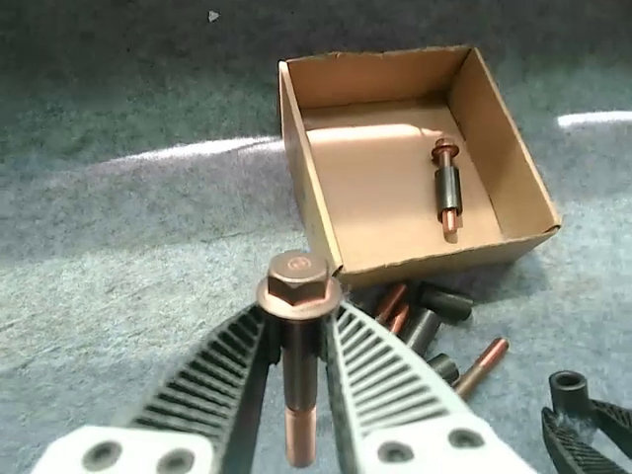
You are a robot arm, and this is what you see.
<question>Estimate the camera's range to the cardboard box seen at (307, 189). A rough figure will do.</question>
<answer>28 cm</answer>
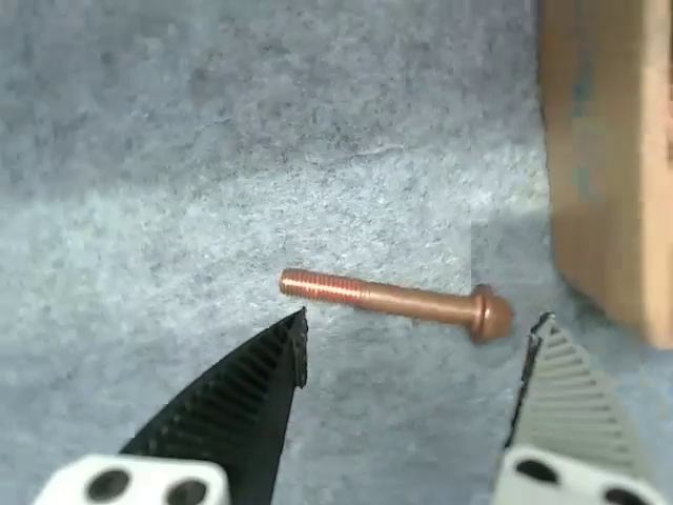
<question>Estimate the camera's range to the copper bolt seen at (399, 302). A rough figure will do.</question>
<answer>16 cm</answer>
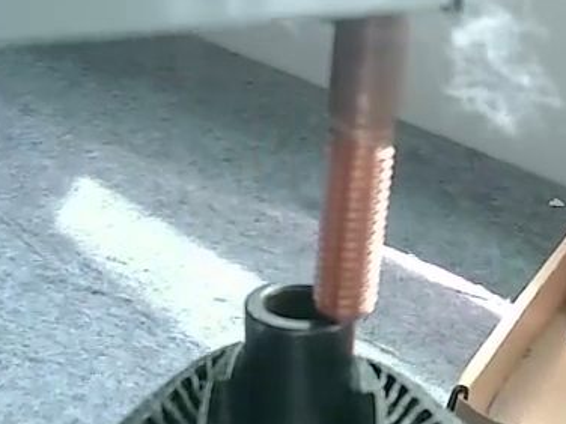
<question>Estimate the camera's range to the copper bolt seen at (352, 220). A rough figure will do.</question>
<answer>10 cm</answer>
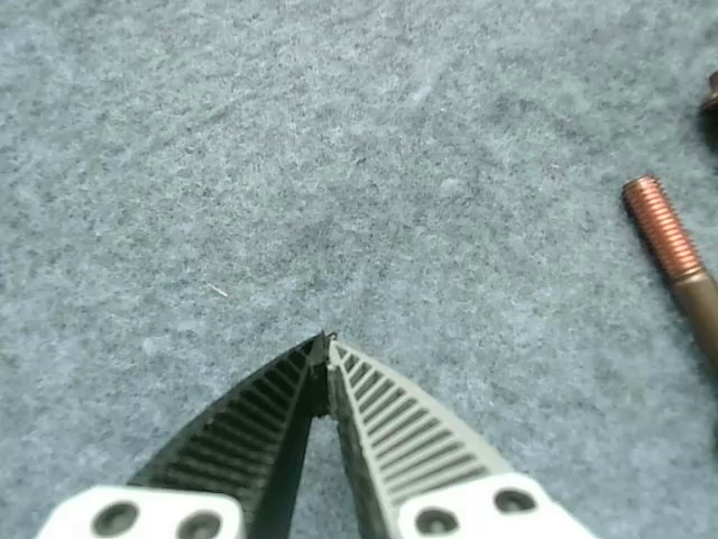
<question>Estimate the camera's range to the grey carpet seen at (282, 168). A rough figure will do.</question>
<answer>14 cm</answer>
